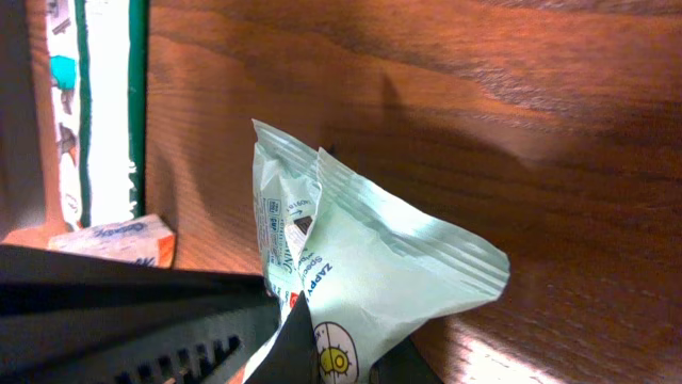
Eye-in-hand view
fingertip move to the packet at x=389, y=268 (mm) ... right by 11, up by 25, back by 11
